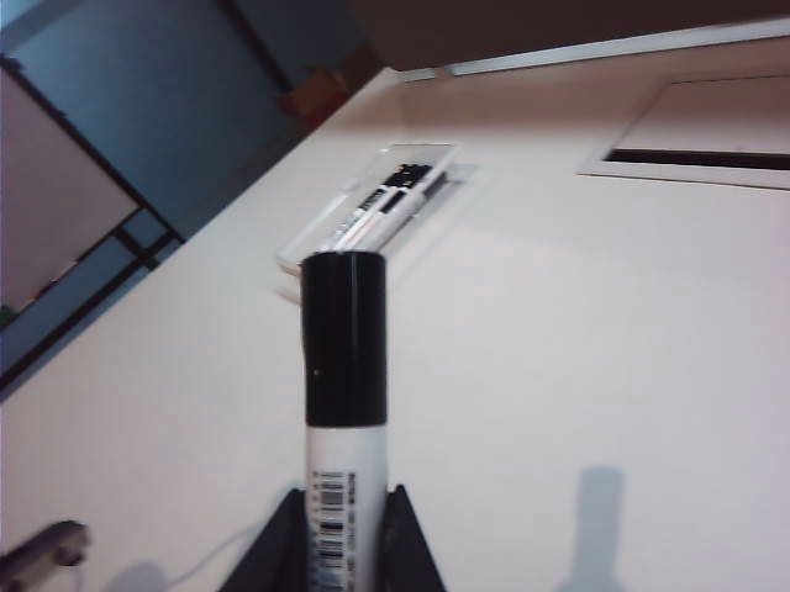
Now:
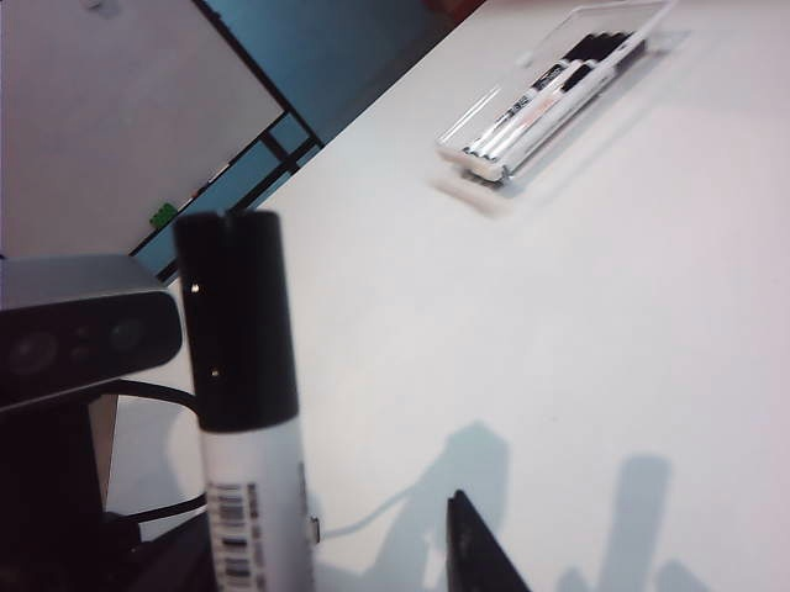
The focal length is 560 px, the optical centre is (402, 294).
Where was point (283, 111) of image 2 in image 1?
[137, 206]
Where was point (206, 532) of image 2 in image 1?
on the gripper
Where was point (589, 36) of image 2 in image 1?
[403, 165]
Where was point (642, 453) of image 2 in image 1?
[440, 531]
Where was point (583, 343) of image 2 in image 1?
[398, 437]
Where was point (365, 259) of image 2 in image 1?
[213, 367]
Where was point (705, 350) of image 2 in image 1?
[486, 436]
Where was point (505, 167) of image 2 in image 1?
hidden
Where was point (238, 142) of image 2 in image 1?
[86, 239]
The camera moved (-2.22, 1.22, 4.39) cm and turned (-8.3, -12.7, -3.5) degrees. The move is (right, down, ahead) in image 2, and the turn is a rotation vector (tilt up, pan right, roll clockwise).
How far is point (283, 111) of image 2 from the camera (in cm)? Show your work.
In image 1: (137, 206)
Lens distortion: small
Without the rotation = (137, 206) rotated by (8.3, 12.7, 3.5) degrees = (278, 118)
Disparity in y = 118 − 111 = 7 px, too small to triangulate
Estimated depth ≈ 182.4 cm
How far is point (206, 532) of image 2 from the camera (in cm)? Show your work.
In image 1: it moves with the camera, so can't triangulate
Estimated depth ≈ 8.5 cm
